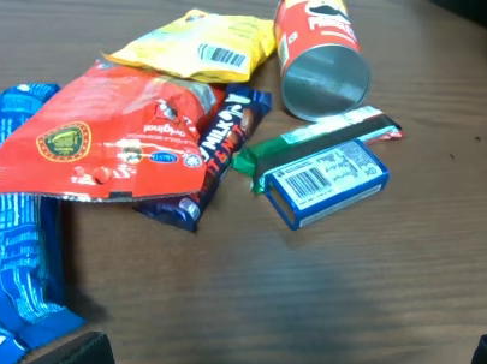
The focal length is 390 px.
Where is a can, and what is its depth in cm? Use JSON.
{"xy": [325, 67], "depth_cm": 28.3}
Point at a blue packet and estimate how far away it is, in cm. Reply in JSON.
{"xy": [15, 316], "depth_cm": 17.7}
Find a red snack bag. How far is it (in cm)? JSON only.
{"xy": [106, 145], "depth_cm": 21.5}
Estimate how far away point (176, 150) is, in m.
0.22
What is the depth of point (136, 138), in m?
0.22
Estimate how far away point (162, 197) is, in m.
0.23
